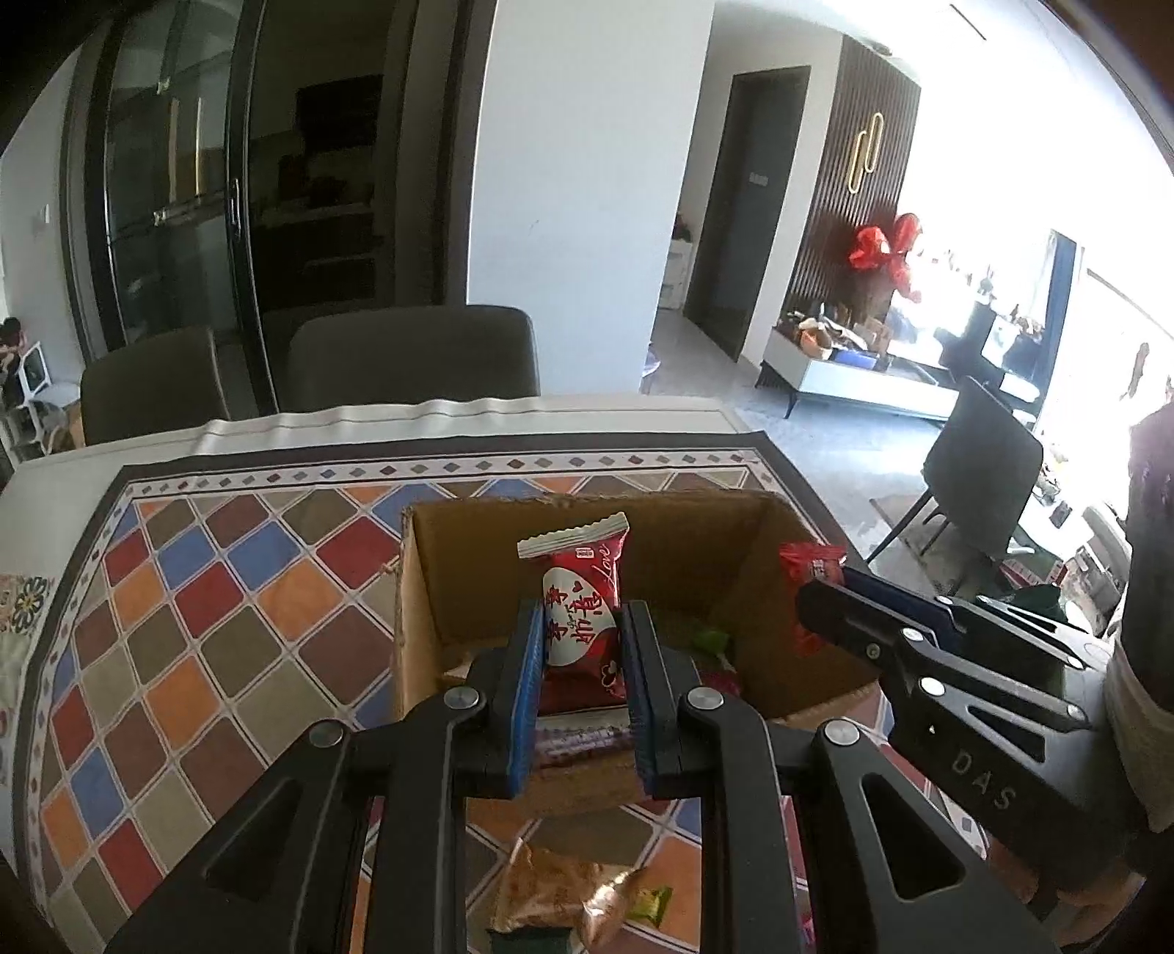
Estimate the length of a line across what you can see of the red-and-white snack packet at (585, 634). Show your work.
Physical span: about 5.2 cm
Edge pixels: (571, 527), (595, 706)
Span in the image = sqrt((595 - 571)^2 + (706 - 527)^2) = 181 px
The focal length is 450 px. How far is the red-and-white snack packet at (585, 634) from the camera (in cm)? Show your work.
Depth = focal length * physical span / span in the image = 450 * 5.2 / 181 = 12.9 cm
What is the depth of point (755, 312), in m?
2.47
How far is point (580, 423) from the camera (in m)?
0.59
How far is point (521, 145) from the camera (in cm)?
91.7
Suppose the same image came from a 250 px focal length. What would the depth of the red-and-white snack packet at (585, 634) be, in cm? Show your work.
Depth = focal length * physical span / span in the image = 250 * 5.2 / 181 = 7.2 cm
